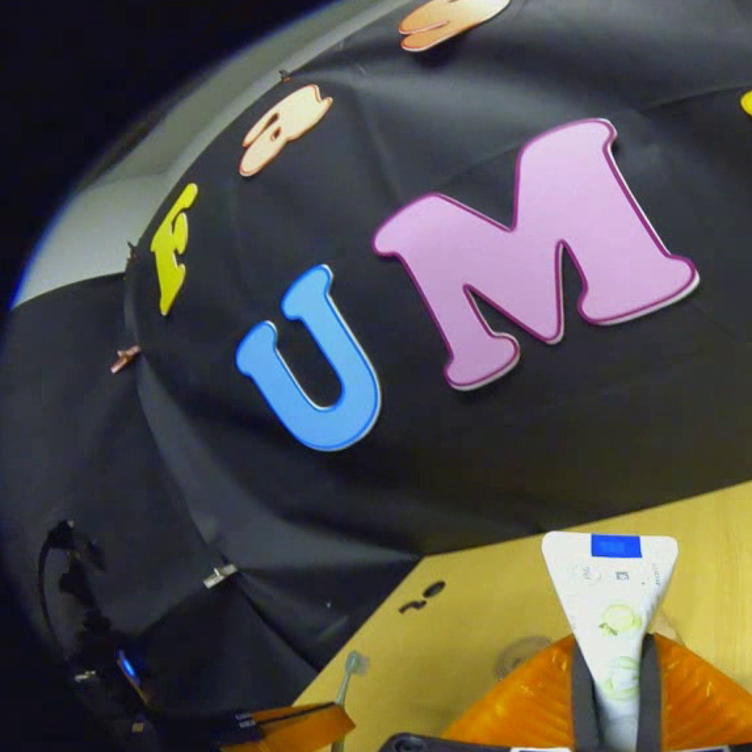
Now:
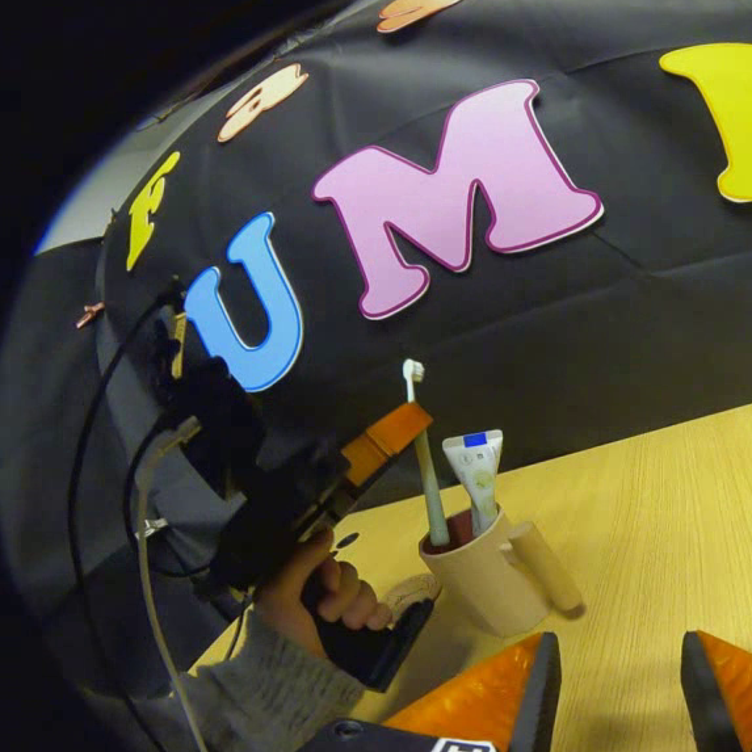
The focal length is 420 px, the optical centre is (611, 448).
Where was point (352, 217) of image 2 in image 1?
[424, 276]
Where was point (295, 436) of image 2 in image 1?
[373, 489]
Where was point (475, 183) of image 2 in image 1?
[561, 244]
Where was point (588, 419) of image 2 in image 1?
[680, 477]
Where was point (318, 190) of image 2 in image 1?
[379, 244]
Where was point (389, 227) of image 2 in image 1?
[468, 290]
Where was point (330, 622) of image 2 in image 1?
moved
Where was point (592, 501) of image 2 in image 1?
[697, 567]
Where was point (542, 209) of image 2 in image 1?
[636, 276]
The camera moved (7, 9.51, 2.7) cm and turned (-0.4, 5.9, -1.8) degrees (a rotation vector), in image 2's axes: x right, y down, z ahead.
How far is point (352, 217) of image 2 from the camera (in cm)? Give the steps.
Match in image 1: (424, 276)
Lens distortion: too large to triangulate
Estimated depth ≈ 41.5 cm
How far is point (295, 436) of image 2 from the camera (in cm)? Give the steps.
Match in image 1: (373, 489)
Lens distortion: too large to triangulate
Estimated depth ≈ 61.0 cm
